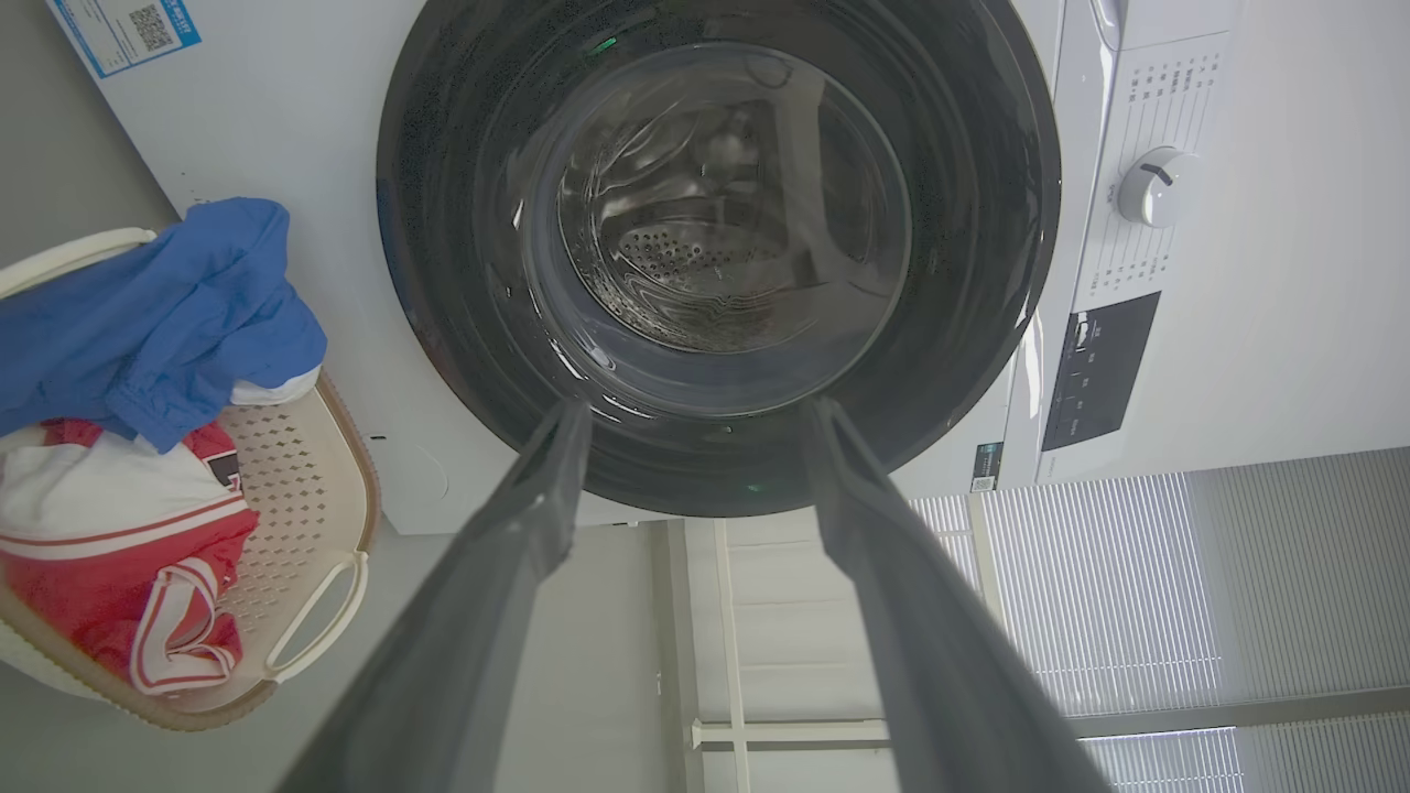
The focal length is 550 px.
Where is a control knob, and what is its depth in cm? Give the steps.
Location: (1151, 187)
Edges: (1147, 225), (1170, 148)
Apparent size = √((1170 − 1147)² + (225 − 148)²) = 80 px
True size ≈ 5.6 cm
Depth = focal length × true size / apparent size = 550 × 5.6 / 80 = 38.5 cm
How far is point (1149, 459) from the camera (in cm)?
56.9
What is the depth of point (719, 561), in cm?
207.0
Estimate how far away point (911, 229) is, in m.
0.404
